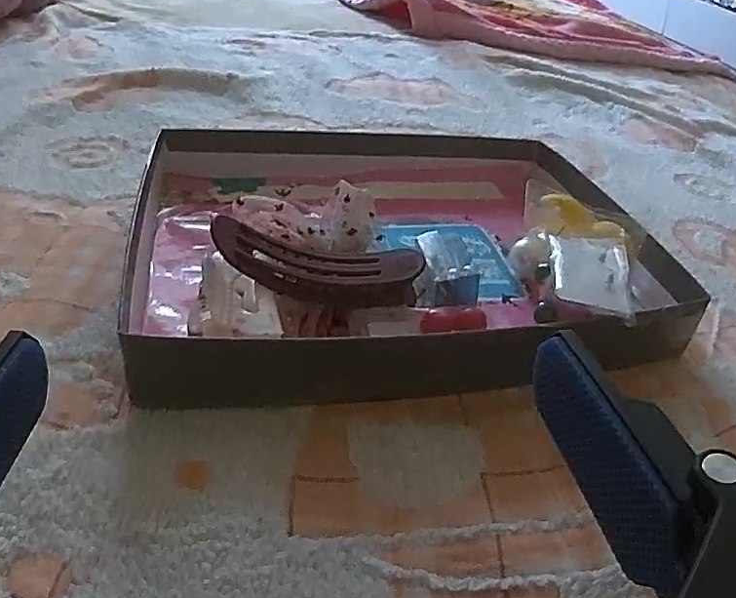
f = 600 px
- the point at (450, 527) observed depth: 21.3 centimeters.
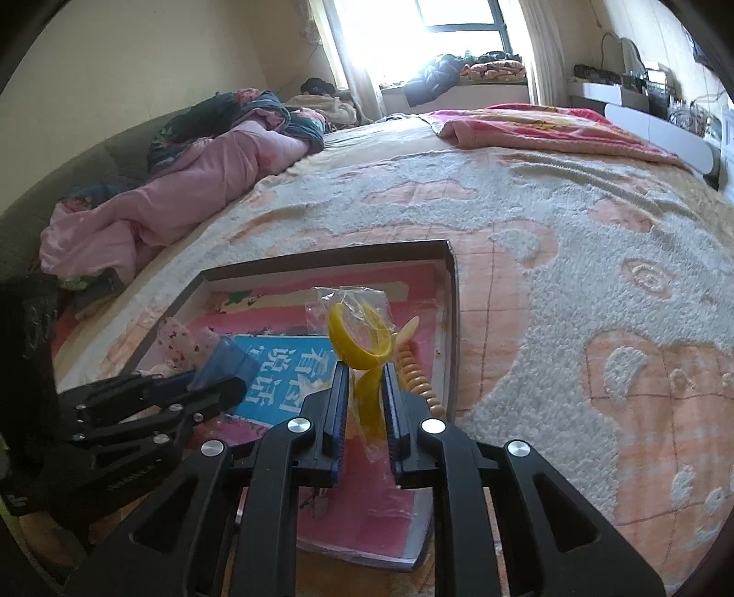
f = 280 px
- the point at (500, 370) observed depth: 16.1 centimeters.
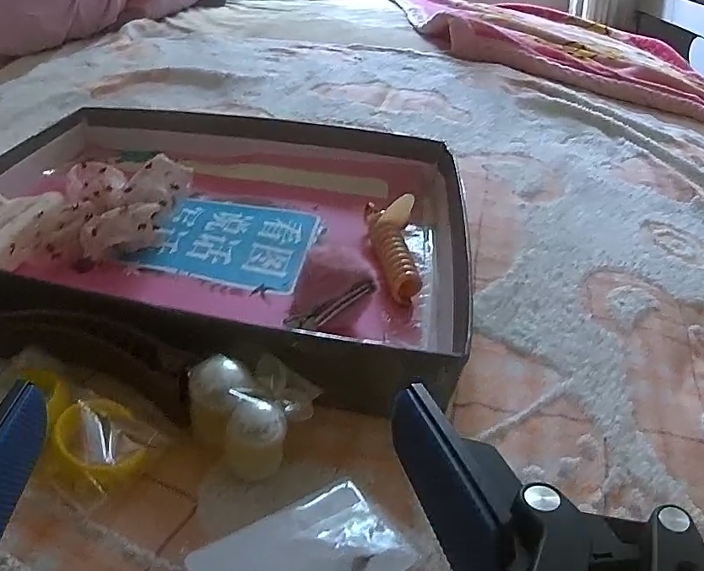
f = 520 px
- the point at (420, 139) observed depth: 36.4 centimeters.
